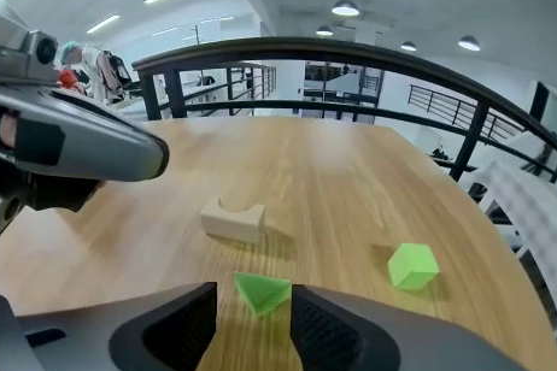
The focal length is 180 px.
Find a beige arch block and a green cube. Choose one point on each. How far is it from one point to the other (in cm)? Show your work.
Beige arch block: at (230, 224), depth ≈ 16.7 cm
Green cube: at (412, 268), depth ≈ 11.4 cm
Difference across the image ≈ 15.3 cm
Depth difference = 16.7 − 11.4 = 5.3 cm
Total distance = √(difference across the image² + depth difference²) = √(15.3² + 5.3²) = 16.2 cm
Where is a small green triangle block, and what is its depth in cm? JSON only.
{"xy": [263, 293], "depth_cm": 13.4}
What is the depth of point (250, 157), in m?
0.33
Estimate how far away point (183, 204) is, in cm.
23.1
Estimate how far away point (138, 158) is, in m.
0.08
